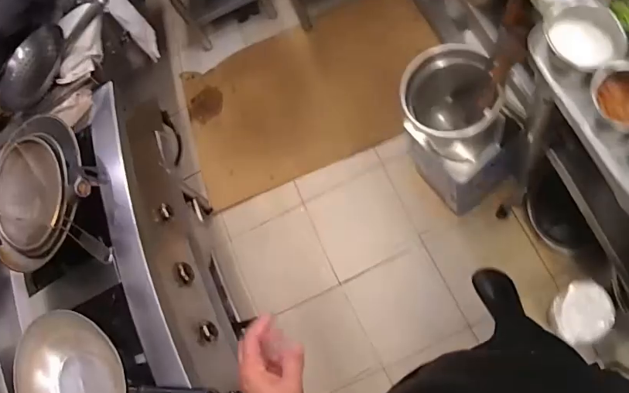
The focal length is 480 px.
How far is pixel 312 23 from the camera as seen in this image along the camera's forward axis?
190.5 cm

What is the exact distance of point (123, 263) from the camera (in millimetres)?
927

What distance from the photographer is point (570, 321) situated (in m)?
1.096

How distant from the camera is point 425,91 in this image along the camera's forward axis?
108.1cm

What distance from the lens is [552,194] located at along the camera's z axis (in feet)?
4.495

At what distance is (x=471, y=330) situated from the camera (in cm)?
139.8

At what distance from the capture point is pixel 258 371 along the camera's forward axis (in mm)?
533

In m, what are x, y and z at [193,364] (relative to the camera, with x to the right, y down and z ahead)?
(-0.255, 0.324, 0.883)

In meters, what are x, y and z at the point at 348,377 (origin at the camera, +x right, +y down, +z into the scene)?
(0.078, 0.578, 1.464)

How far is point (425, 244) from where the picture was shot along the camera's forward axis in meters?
1.502

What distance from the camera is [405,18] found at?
1.822m

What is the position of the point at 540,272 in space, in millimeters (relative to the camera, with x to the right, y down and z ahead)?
(691, 253, 1368)
